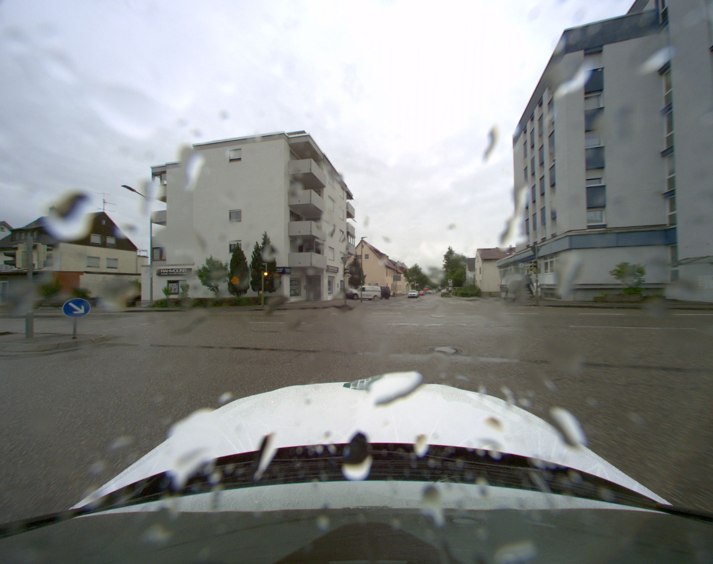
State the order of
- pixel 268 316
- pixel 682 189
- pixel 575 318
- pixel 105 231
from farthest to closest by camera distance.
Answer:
1. pixel 105 231
2. pixel 682 189
3. pixel 268 316
4. pixel 575 318

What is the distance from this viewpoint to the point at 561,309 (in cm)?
1346

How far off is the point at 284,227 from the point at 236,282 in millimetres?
6196

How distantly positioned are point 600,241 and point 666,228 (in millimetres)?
3631

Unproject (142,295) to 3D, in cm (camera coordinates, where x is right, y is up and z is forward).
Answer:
(-2613, -176, 3183)

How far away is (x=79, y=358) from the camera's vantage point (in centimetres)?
610

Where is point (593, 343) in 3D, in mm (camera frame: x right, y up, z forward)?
(5251, -1414, 6042)

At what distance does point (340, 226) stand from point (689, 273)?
2855 centimetres

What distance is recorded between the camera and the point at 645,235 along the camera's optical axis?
18.1m

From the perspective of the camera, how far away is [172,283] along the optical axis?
25409 millimetres

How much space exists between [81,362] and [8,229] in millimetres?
52844

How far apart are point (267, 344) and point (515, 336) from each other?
21.6ft

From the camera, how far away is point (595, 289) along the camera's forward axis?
19050mm

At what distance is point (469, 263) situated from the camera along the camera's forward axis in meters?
76.1

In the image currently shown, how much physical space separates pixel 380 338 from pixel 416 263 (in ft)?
187

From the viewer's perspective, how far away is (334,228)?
1193 inches

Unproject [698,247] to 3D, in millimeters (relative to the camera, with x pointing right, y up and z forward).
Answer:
(19632, 1909, 15571)

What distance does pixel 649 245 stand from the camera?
59.4 ft

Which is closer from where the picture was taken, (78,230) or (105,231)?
(78,230)

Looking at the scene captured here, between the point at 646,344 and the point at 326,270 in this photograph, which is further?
the point at 326,270

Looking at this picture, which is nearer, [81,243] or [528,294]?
[528,294]

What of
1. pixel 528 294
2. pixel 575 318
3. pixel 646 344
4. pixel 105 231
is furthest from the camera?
pixel 105 231

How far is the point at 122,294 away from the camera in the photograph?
31228 mm
